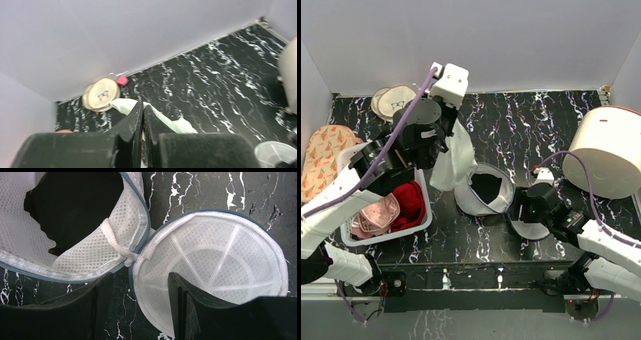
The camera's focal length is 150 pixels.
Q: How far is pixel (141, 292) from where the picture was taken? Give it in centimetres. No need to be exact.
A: 17 centimeters.
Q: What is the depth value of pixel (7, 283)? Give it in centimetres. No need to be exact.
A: 31 centimeters.
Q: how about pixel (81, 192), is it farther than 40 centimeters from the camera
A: No.
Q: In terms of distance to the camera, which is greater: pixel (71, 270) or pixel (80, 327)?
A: Pixel (71, 270).
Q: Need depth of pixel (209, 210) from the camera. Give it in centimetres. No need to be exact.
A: 15 centimeters.
